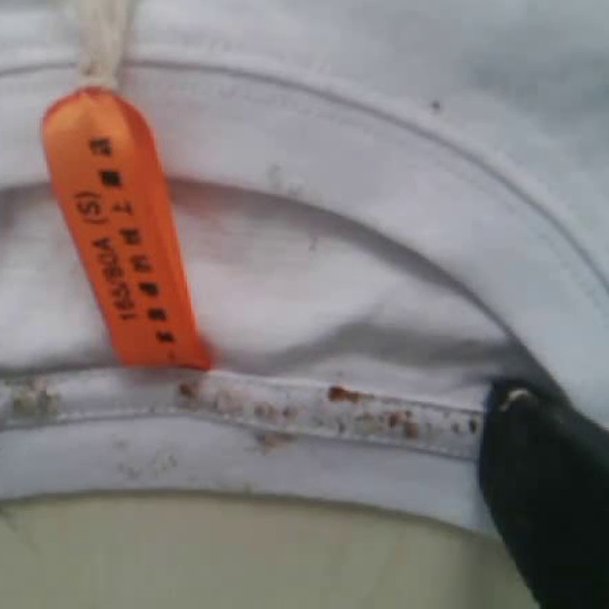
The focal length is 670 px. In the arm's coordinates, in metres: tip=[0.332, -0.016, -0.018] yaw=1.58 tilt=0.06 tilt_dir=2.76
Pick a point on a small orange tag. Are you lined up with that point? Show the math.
Small orange tag: pixel (104, 165)
Spot straight below the gripper: (227, 430)
Offset right in the picture ≈ -0.017 m
Offset up in the picture ≈ 0.051 m
Picture right, in the arm's axes = (cos(yaw), sin(yaw)) = (cos(1.58), sin(1.58)) = (-0.009, 1.000)
Picture up, in the arm's axes = (-sin(yaw), cos(yaw)) = (-1.000, -0.009)
Move = offset right × picture right + offset up × picture up = -0.017 × (-0.009, 1.000) + 0.051 × (-1.000, -0.009) = (-0.051, -0.017) m
Goal = tip + move = (0.332, -0.016) + (-0.051, -0.017) = (0.281, -0.033) m
Length of the move = √((-0.051)² + (-0.017)²) = 0.054 m
Lined up (within 0.02 m)? 0.054 ≥ 0.02, so no
